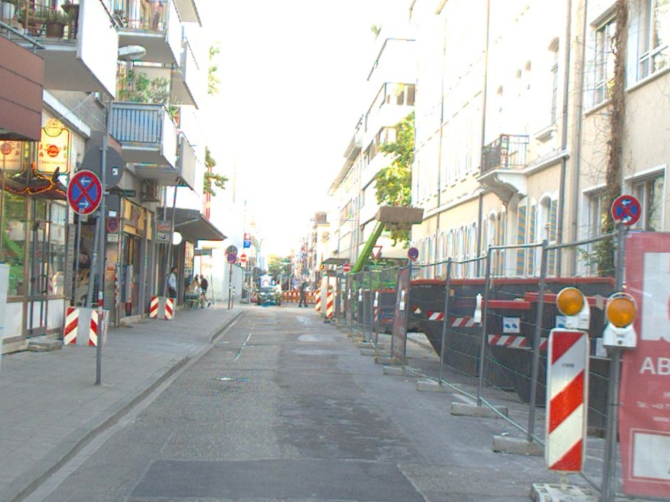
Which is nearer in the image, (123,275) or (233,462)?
(233,462)

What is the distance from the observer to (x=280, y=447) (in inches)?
494

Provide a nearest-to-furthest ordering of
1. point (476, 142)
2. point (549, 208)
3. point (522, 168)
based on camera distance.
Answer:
point (549, 208)
point (522, 168)
point (476, 142)

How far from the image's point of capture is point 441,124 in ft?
182

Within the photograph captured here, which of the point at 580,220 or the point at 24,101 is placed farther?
the point at 580,220

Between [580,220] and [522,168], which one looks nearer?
[580,220]

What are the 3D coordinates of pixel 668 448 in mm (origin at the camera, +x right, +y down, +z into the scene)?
(2315, 1309, 8624)

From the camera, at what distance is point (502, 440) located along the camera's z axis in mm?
13870

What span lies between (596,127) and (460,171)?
2038 centimetres

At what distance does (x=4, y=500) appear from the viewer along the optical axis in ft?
29.4

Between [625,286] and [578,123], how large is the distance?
22.6 meters

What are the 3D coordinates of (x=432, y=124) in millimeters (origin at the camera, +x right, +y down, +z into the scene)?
(4661, -5759, 59357)

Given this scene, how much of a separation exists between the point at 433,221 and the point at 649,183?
3231cm

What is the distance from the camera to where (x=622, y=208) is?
2432 centimetres

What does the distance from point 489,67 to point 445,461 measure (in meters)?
32.8

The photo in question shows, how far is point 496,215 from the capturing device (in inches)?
1582

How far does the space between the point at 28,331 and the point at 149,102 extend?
804 cm

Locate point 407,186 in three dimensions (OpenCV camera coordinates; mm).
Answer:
(4154, -3496, 71235)

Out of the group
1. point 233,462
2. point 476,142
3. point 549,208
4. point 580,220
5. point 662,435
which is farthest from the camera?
point 476,142

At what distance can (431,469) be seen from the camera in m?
11.4

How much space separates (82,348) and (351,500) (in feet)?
55.7

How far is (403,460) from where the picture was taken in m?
11.9

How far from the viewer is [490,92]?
1700 inches
